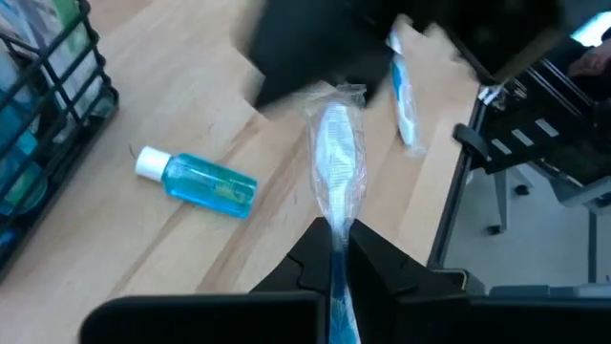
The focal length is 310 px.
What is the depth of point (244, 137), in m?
0.28
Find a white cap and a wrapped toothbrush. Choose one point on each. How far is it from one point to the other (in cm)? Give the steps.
White cap: at (153, 163), depth ≈ 22.5 cm
Wrapped toothbrush: at (336, 182), depth ≈ 10.7 cm
Gap in the image plane ≈ 12.3 cm
Depth gap = 22.5 − 10.7 = 11.8 cm
Total distance = √(gap in the image plane² + depth gap²) = √(12.3² + 11.8²) = 17.0 cm
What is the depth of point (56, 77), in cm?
16.7
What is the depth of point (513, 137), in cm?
59.3
